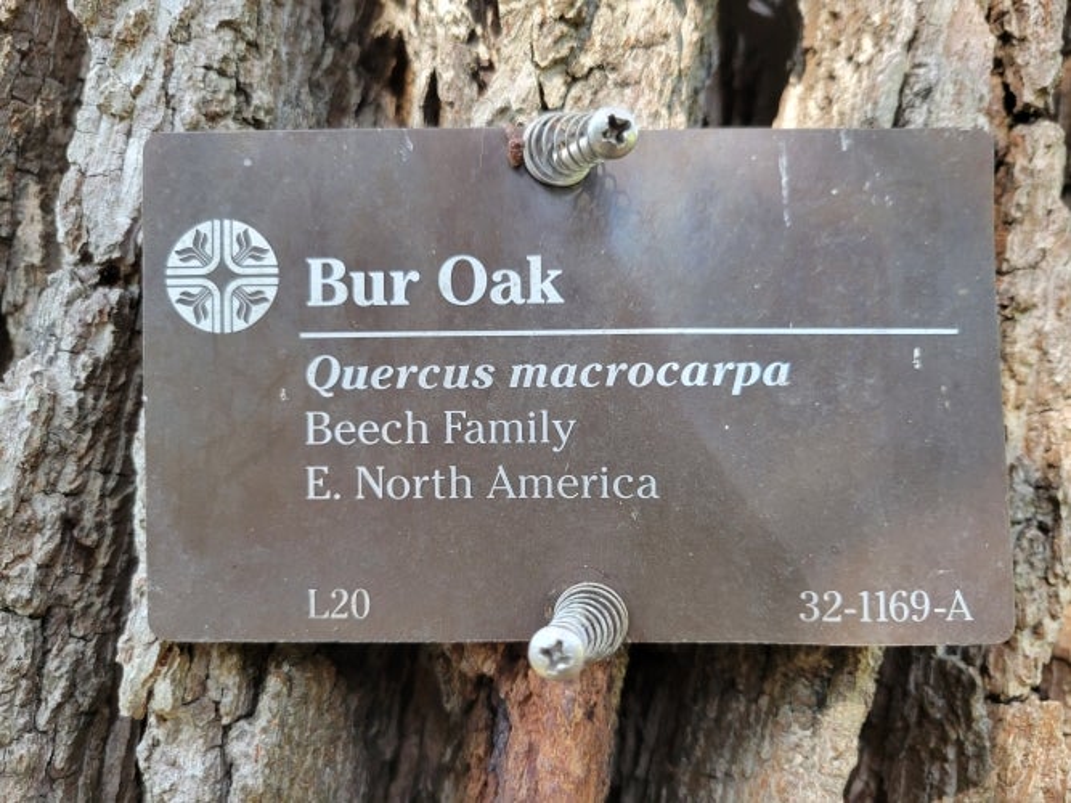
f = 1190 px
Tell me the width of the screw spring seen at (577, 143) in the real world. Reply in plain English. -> In reality, the screw spring seen at (577, 143) is 0.9 cm wide.
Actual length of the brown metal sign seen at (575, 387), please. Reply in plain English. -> The span of the brown metal sign seen at (575, 387) along its longest direction is 12.6 cm.
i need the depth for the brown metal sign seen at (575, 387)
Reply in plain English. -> Along the camera's viewing axis, the brown metal sign seen at (575, 387) is 17.6 cm out.
